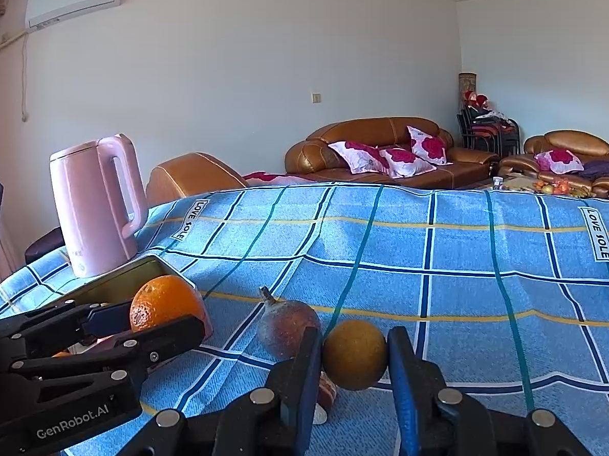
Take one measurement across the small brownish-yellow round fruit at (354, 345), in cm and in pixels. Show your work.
True span ≈ 2.8 cm
Edges: (354, 319), (354, 390)
Apparent span = 390 − 319 = 71 px
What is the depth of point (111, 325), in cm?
14.8
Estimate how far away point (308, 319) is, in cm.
22.2
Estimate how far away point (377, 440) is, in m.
0.161
